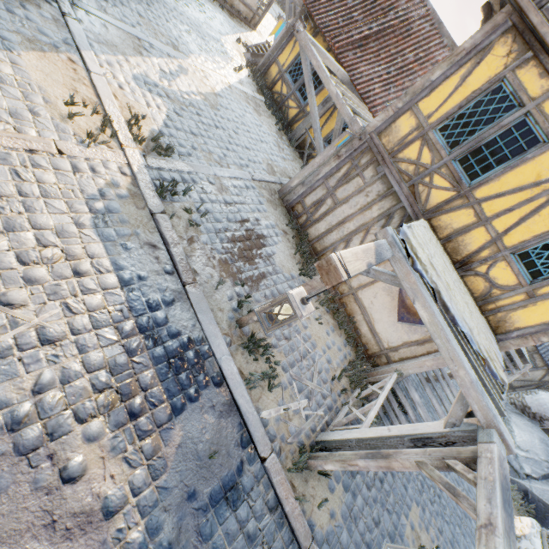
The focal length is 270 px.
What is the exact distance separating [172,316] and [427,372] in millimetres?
6971

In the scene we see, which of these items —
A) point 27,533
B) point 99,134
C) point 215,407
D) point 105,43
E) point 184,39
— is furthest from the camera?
point 184,39

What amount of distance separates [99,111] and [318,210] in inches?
212

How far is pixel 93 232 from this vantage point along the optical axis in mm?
4078

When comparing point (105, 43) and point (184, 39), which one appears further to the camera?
point (184, 39)

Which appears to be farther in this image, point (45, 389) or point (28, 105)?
point (28, 105)

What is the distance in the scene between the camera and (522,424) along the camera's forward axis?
519 inches

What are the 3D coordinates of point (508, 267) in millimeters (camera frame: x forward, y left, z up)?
(5535, -4714, 147)

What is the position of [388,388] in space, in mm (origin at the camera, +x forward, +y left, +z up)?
(6172, -2556, -2556)

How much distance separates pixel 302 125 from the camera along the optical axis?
34.5 feet

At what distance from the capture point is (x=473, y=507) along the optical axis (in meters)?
2.67

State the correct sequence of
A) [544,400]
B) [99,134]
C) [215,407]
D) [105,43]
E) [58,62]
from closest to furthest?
[215,407], [99,134], [58,62], [105,43], [544,400]

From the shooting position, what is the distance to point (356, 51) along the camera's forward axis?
9.34 m

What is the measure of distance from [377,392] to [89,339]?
5.69 m

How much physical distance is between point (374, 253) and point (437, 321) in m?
1.43

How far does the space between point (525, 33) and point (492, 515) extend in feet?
23.6

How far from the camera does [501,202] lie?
17.8 feet

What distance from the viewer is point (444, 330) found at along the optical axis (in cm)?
360

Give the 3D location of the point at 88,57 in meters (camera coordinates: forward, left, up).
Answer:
(5.44, 3.68, 4.29)

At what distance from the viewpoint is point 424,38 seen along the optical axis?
939 cm

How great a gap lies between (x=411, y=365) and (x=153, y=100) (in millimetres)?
8701

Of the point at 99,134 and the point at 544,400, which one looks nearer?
the point at 99,134

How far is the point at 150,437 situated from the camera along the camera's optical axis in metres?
3.46
